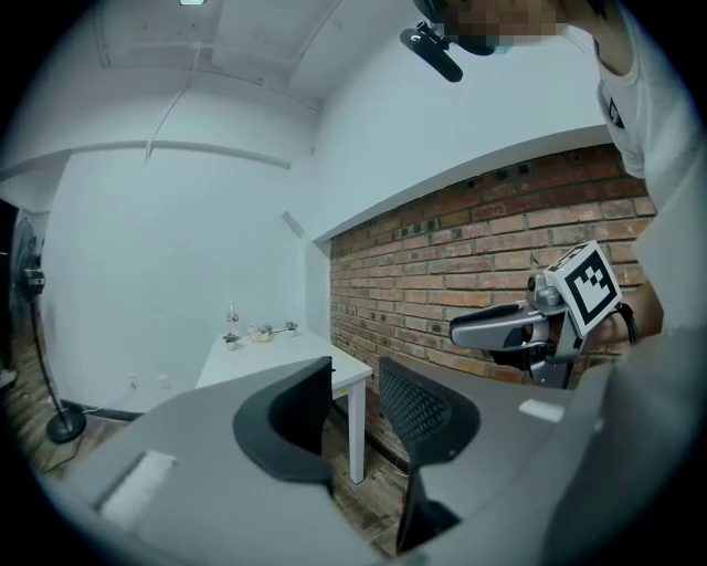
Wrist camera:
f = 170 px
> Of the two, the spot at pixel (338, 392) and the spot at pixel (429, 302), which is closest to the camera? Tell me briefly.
The spot at pixel (338, 392), it seems.
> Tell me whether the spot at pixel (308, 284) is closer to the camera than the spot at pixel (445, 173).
no
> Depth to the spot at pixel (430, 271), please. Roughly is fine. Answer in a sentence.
I'd say 63 cm.
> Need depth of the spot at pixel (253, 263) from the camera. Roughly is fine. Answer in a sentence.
It's roughly 111 cm from the lens.
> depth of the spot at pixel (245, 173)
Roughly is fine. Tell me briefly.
Close to 106 cm.
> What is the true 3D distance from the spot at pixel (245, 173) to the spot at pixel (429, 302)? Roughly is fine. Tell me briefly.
Best guess: 157 cm.
